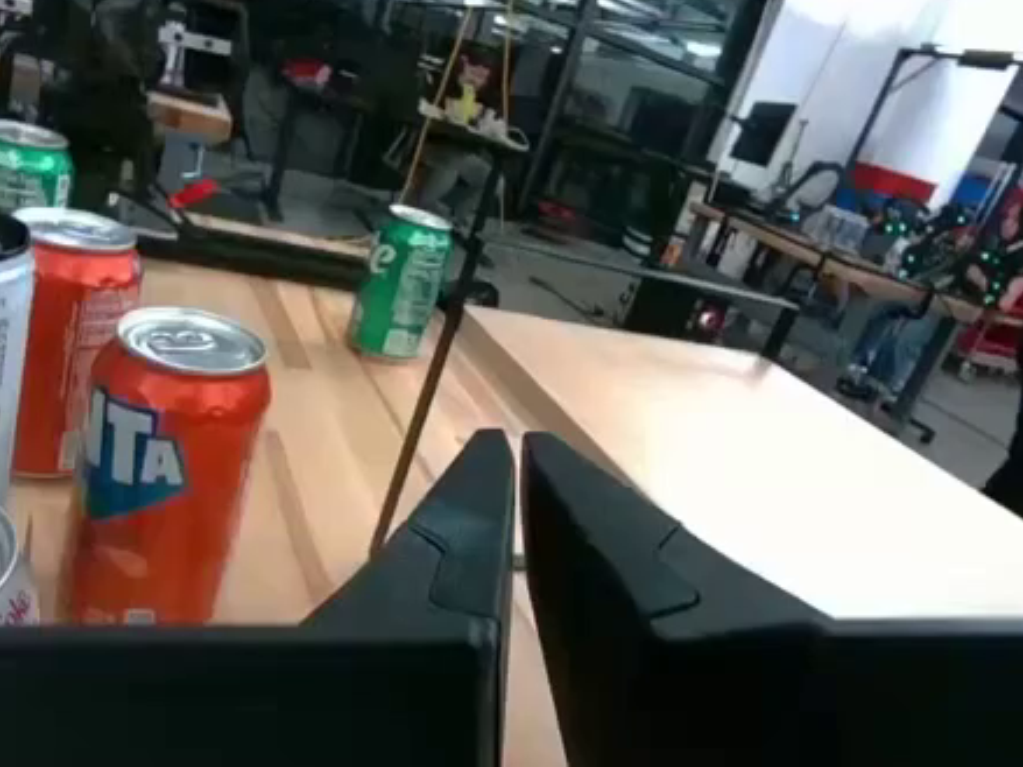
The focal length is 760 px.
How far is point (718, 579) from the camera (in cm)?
6.5
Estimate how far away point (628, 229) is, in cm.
495.4
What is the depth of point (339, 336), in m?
0.67
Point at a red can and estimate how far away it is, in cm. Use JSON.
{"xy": [180, 390], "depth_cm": 25.8}
